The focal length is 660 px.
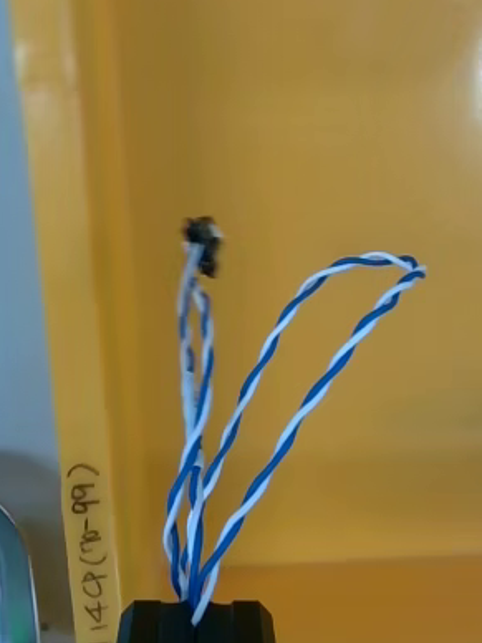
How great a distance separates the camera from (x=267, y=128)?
243 millimetres

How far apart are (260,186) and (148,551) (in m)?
0.151

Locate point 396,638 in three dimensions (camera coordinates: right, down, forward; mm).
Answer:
(58, 118, 250)

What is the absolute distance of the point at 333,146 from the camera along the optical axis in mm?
246

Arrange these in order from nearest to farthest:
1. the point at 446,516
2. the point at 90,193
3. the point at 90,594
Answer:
1. the point at 90,193
2. the point at 90,594
3. the point at 446,516

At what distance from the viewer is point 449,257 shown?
25.9 centimetres

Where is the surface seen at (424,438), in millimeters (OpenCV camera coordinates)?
(75, 48, 276)

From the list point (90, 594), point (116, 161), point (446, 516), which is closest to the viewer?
point (90, 594)

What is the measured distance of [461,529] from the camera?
28.7 cm

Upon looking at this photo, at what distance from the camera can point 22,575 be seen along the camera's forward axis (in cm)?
24.8

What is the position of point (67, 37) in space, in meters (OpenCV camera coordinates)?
(-0.047, -0.077, 0.171)

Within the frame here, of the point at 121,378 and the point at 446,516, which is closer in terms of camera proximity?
the point at 121,378

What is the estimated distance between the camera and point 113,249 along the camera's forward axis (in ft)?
0.753

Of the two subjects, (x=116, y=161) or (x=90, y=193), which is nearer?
(x=90, y=193)

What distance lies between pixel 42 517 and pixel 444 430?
0.173m

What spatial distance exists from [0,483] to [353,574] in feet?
0.507

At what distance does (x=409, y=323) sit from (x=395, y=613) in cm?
11.4

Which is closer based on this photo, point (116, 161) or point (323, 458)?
point (116, 161)

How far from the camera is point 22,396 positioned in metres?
0.263

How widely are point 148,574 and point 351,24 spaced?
0.223m

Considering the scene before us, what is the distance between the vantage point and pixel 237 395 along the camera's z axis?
267 mm

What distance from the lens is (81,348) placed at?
0.628ft
